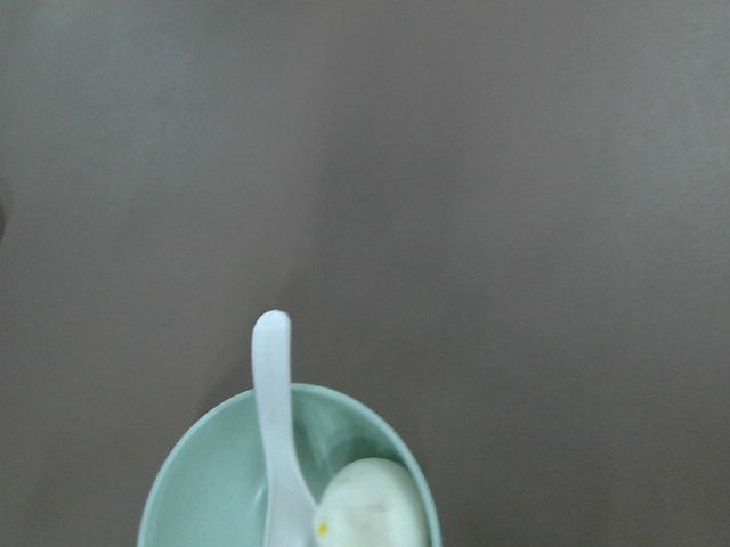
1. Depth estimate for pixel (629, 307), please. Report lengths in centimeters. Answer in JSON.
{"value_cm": 26.7}
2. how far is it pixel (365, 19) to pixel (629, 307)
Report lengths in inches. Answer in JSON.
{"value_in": 10.0}
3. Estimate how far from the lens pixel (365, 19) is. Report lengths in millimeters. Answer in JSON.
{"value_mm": 365}
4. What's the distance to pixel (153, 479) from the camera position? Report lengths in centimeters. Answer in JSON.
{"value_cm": 30.4}
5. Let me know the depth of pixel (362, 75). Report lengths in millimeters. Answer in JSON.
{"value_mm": 351}
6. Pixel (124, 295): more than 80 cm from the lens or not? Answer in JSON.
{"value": false}
